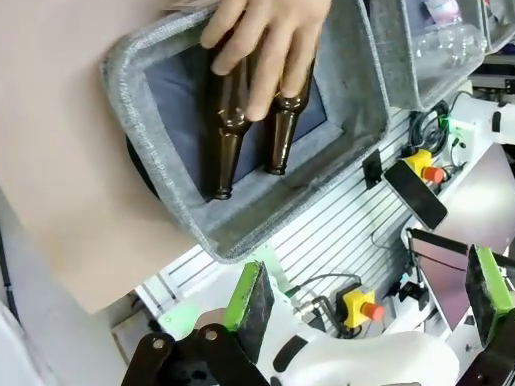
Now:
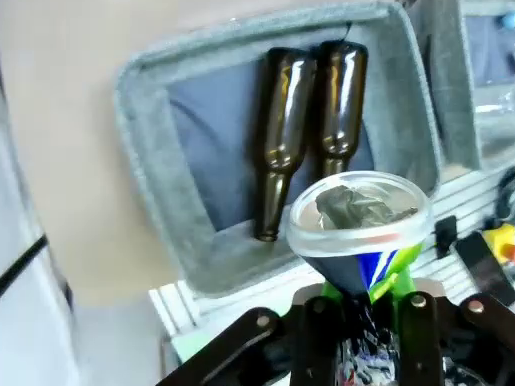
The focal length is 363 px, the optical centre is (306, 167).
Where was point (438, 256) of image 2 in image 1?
[368, 186]
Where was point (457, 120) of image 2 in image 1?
[395, 69]
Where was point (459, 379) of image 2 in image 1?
[404, 294]
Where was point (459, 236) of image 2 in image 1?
[383, 166]
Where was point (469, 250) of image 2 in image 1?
[397, 177]
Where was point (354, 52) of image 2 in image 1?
hidden
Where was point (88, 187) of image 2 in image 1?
[76, 188]
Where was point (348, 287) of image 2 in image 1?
moved
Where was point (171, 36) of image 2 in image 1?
[138, 17]
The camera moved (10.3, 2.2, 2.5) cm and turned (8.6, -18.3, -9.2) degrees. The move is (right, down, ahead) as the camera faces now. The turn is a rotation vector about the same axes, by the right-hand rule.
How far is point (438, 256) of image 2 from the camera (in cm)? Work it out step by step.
Same point in image 1: (368, 186)
Lens distortion: too large to triangulate
Estimated depth ≈ 69.4 cm
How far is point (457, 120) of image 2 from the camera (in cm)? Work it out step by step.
Same point in image 1: (395, 69)
Lens distortion: too large to triangulate
Estimated depth ≈ 38.9 cm
